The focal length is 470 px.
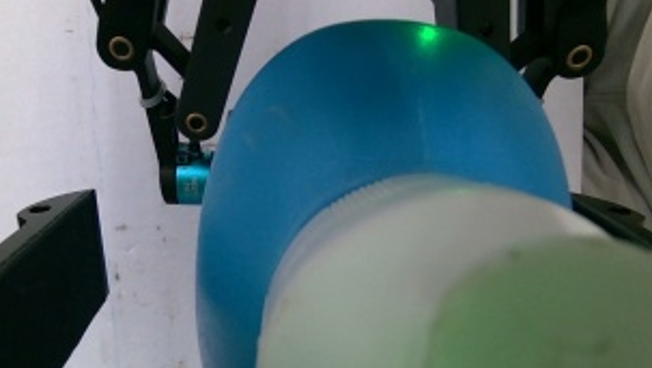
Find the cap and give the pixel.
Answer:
(470, 328)

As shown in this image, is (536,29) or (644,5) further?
(644,5)

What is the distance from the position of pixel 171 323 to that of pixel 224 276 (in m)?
0.23

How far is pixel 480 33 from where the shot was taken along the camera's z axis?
8.8 centimetres

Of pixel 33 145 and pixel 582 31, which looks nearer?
pixel 582 31

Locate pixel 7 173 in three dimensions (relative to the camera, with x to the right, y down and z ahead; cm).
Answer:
(-20.0, -0.7, 27.3)

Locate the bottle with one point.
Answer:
(381, 134)

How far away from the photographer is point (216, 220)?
0.09 meters

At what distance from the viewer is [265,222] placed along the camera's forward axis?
0.261ft

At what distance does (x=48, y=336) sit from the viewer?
75 millimetres

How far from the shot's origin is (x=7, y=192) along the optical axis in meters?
0.27

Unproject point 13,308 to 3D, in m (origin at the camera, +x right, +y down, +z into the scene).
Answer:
(-0.047, 0.019, 0.066)

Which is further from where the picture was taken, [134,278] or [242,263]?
[134,278]

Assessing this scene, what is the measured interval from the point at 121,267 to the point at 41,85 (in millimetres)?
124

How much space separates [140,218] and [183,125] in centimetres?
19.7

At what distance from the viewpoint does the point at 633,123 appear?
0.41m

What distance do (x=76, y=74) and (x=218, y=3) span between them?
8.95 inches

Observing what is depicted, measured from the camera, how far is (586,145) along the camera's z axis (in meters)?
0.46

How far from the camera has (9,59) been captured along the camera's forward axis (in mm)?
269
